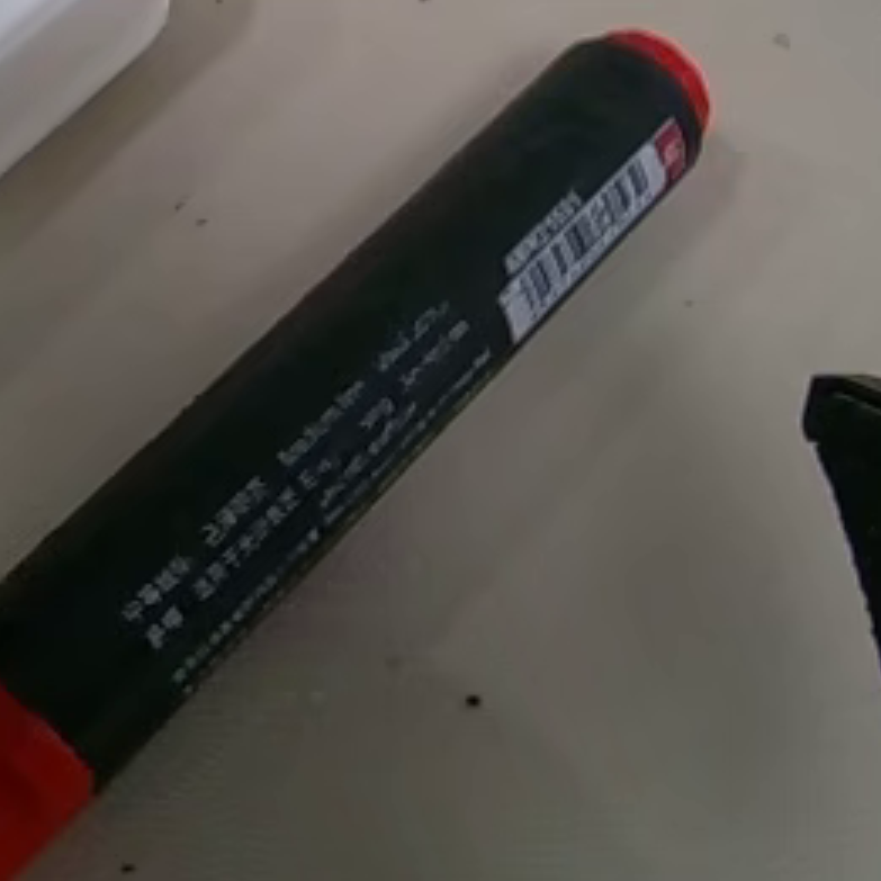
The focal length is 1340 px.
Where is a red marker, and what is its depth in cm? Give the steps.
Pixel: (69, 666)
Edge pixels: (121, 474), (264, 614)
Size in pixels = sqrt((264 - 121)**2 + (614 - 474)**2) = 200 px
Actual size ~ 1.7 cm
Depth = focal length * actual size / size in pixels = 1340 * 1.7 / 200 = 11.4 cm
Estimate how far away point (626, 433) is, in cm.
13.3
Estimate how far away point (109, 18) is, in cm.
14.8
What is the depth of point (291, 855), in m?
0.112
